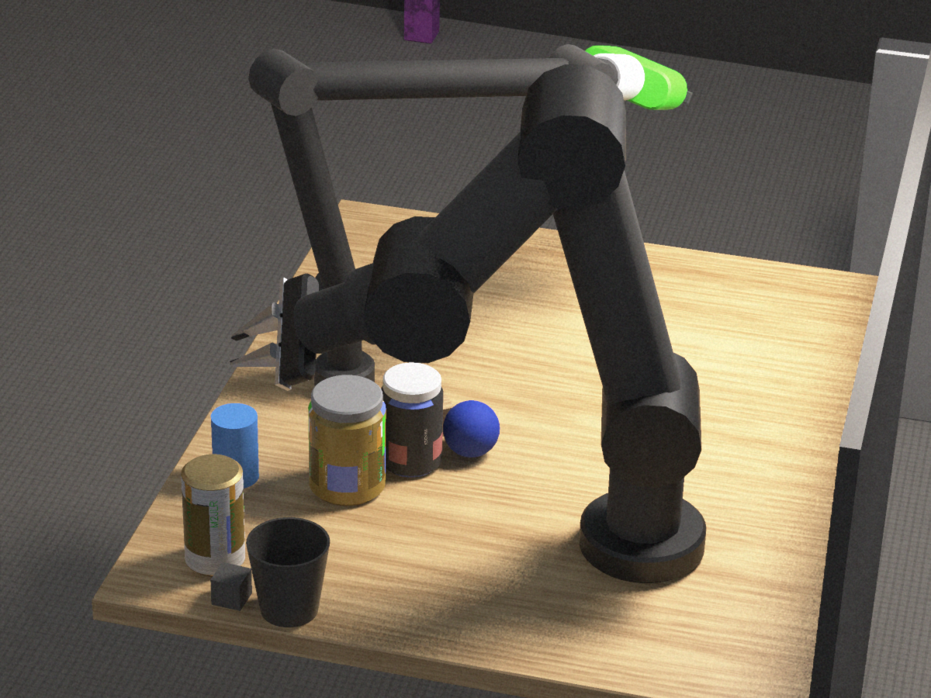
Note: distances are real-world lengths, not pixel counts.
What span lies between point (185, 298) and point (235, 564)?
2.078 meters

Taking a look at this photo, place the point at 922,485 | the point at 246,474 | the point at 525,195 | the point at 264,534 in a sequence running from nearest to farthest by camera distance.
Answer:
the point at 525,195 → the point at 264,534 → the point at 246,474 → the point at 922,485

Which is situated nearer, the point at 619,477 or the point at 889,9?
the point at 619,477

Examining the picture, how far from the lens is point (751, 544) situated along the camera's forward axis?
2.840 metres

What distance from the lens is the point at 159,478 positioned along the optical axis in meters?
4.297

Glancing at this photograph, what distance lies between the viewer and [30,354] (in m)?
4.621

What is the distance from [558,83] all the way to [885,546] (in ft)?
6.001

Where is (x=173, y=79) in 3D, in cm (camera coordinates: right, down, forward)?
(-64.3, -59.3, 558.9)

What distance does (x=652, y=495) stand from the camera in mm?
2744

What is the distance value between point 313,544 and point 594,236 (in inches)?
17.94

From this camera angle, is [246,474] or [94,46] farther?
[94,46]

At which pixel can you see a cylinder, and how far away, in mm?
[237,437], 2870 mm

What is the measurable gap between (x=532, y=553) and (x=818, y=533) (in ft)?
1.073

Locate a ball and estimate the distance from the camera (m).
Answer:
(471,428), 2.930 m

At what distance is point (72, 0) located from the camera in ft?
19.458

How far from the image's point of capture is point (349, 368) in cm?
306.0

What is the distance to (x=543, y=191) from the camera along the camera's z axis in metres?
2.532

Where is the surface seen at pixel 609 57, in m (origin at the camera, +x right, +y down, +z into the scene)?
(0.169, -0.343, 2.983)

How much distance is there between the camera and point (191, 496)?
271.5 cm
